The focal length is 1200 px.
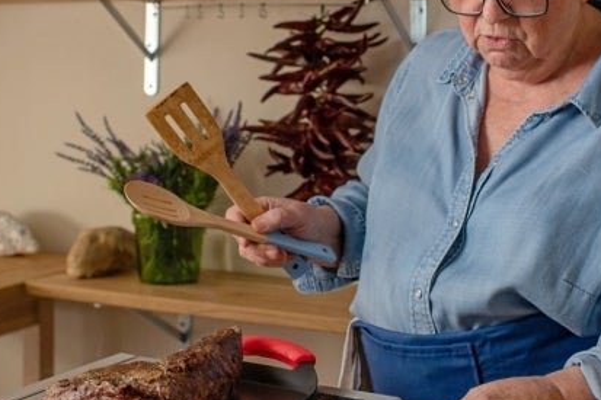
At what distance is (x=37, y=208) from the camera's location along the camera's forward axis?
2868 millimetres

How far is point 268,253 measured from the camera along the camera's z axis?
1.41 meters

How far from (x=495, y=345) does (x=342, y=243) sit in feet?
1.00

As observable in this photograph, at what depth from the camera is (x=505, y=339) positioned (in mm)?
1268

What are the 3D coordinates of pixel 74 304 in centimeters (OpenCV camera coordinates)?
(-53, 25, 285)

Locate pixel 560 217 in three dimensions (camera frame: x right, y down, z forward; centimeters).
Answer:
(27, 2, 124)

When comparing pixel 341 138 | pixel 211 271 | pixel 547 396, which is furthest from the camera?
pixel 211 271

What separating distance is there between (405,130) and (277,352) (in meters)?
0.41

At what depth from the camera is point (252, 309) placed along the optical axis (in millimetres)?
2227

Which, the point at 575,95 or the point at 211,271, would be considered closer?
the point at 575,95

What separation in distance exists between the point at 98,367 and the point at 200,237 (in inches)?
51.5

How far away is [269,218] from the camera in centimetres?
137

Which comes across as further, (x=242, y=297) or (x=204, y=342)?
(x=242, y=297)

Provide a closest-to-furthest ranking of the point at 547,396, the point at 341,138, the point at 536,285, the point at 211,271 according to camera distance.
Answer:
the point at 547,396 → the point at 536,285 → the point at 341,138 → the point at 211,271

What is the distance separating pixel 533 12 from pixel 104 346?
1.80 m

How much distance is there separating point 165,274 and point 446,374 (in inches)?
47.6

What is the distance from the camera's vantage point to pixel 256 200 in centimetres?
142

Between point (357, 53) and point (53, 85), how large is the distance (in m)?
0.88

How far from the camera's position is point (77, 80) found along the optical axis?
2775mm

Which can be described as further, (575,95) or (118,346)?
(118,346)

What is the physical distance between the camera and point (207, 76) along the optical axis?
2.60 meters

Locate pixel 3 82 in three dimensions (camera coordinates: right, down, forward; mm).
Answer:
(-704, -280, 2896)

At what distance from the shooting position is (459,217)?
1.31 metres
